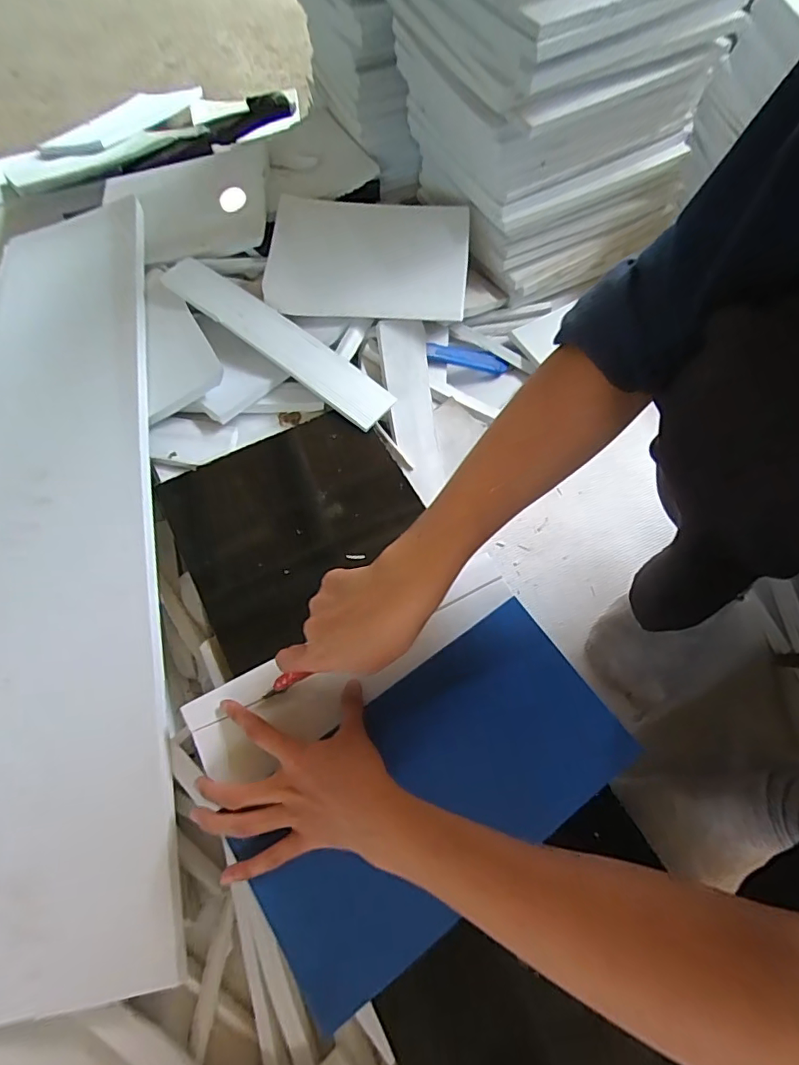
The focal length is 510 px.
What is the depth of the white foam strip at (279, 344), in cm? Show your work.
Edges: (175, 264), (383, 416)
True size ≈ 27.7 cm
Size in pixels = √((383 − 175)² + (416 − 264)²) = 258 px
Depth = focal length × true size ÷ size in pixels = 510 × 27.7 ÷ 258 = 54.8 cm
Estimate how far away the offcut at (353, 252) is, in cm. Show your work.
Edges: (267, 255), (467, 267)
True size ≈ 22.8 cm
Size in pixels = √((467 − 267)² + (267 − 255)²) = 200 px
Depth = focal length × true size ÷ size in pixels = 510 × 22.8 ÷ 200 = 58.1 cm
